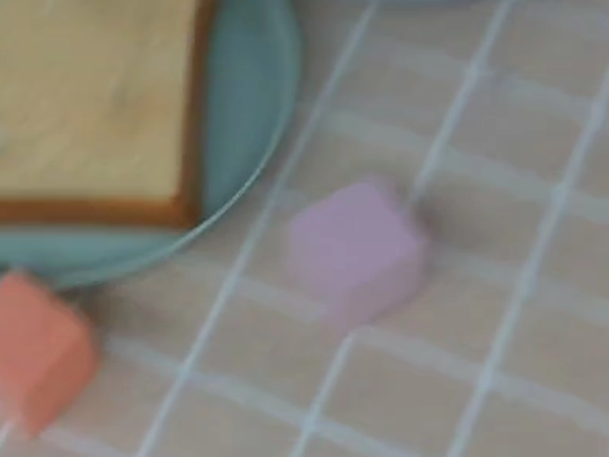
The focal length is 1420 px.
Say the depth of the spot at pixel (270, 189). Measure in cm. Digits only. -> 54.3
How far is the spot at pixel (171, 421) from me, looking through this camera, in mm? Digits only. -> 494
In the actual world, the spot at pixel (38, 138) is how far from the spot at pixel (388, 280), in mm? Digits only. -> 133
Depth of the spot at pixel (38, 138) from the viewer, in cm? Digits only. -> 50.5
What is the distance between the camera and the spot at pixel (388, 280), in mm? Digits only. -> 493
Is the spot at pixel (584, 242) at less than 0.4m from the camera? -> No.
